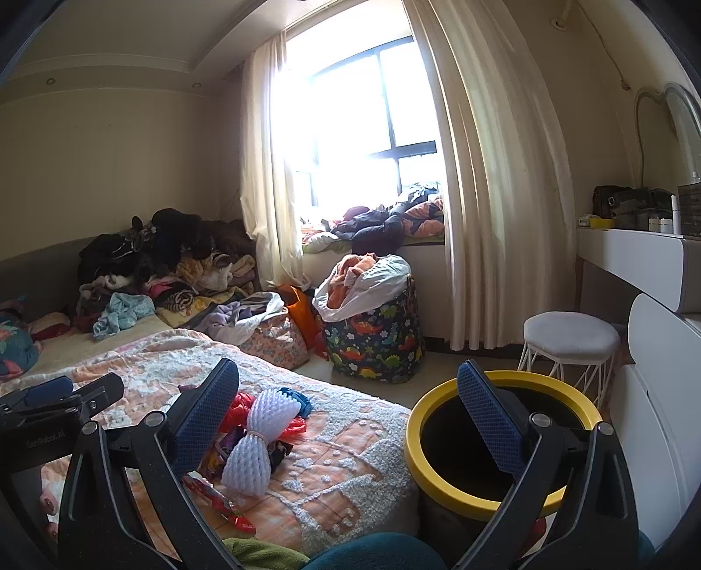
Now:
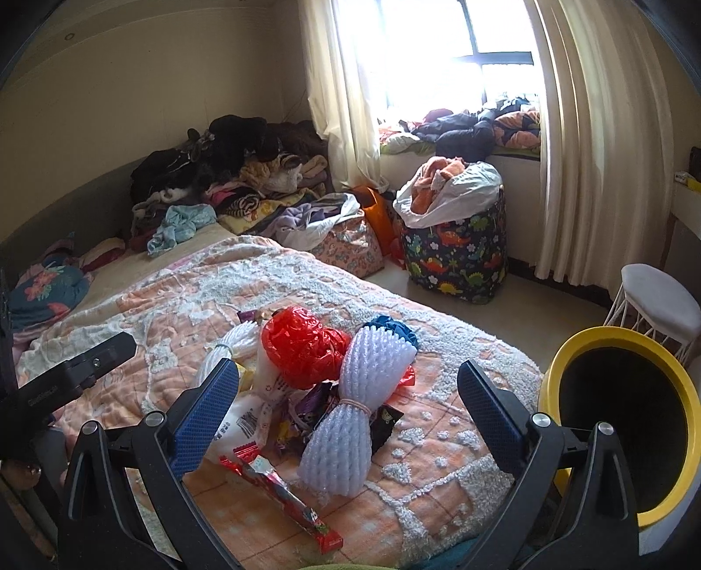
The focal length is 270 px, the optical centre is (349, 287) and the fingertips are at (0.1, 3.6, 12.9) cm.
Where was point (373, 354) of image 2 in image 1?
[267, 404]
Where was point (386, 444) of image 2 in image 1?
[283, 467]
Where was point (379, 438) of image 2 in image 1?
[275, 459]
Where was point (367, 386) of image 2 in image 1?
[263, 423]
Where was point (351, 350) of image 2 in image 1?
[254, 403]
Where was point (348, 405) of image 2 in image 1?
[251, 434]
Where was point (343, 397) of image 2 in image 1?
[248, 430]
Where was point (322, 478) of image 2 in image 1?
[235, 479]
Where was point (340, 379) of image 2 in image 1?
[246, 422]
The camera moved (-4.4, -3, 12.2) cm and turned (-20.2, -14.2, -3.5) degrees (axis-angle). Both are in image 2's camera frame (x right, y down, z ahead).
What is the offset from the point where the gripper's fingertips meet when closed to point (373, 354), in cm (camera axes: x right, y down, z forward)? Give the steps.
In image 1: (267, 404)
Lens distortion: too large to triangulate
Depth by eye ≈ 21.9 cm
Right of the camera = (x - centre x) × depth / focal length = (373 - 349) × 21.9 / 270 = 1.9 cm
Down from the camera = (y - centre y) × depth / focal length = (354 - 287) × 21.9 / 270 = 5.4 cm
From the fingertips = (right, down, depth) - fingertips = (1.9, 5.4, 21.9) - (0.1, 3.6, 12.9) = (1.8, 1.8, 9.0) cm
Between the fingers? no
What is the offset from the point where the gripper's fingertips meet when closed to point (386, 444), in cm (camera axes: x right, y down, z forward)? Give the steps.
In image 1: (283, 467)
Lens distortion: too large to triangulate
Depth by eye ≈ 20.1 cm
Right of the camera ≈ 3.2 cm
Down from the camera ≈ 13.4 cm
From the fingertips = (right, down, depth) - fingertips = (3.2, 13.4, 20.1) - (0.1, 3.6, 12.9) = (3.1, 9.8, 7.2) cm
Between the fingers? no
